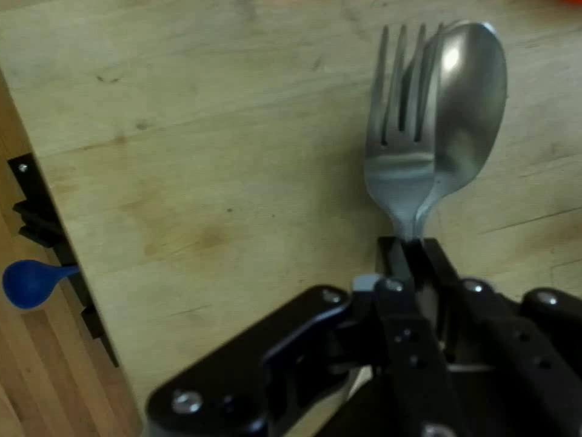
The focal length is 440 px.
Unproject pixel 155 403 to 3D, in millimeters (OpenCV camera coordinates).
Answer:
(-25, 34, 84)

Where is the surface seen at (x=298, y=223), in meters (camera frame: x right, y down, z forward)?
(0.003, 0.002, 0.174)

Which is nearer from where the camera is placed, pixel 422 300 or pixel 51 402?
pixel 422 300

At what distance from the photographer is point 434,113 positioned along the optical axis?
14.1 cm

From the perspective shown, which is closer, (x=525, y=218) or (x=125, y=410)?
(x=525, y=218)

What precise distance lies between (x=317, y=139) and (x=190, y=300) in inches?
3.17

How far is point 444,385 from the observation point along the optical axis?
3.09 inches

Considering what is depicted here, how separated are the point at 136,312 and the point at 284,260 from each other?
61 millimetres

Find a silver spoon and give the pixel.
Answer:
[470, 103]

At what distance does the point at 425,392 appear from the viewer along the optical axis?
0.077 metres

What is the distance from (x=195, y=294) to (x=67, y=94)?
84 millimetres

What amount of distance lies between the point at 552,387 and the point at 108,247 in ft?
0.497

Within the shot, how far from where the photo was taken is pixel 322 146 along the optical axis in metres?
0.167

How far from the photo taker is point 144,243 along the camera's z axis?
17.3 cm

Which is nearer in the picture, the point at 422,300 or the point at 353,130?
the point at 422,300

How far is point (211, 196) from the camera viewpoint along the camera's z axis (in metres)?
0.170

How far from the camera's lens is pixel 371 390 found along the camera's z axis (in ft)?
0.291

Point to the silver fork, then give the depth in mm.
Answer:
(400, 173), 148 mm

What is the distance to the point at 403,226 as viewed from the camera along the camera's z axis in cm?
15.7
